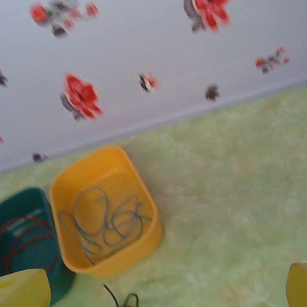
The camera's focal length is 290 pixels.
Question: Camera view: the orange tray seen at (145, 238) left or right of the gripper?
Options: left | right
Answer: left

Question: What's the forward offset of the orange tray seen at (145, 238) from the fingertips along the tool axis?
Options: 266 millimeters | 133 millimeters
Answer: 266 millimeters

